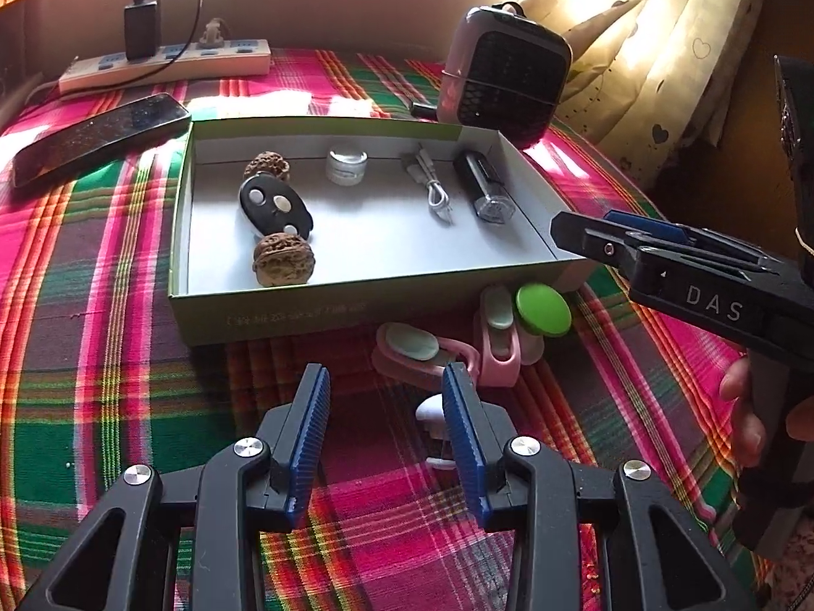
Query: Slicing the image top to bottom at a point between the black oval fob and the green disc, would the green disc be in the left or right half?
Result: Right.
Query: A robot computes the horizontal offset from the black oval fob to the green disc in image pixels, with x increasing rightward. Is that offset positive or negative?
Result: Positive.
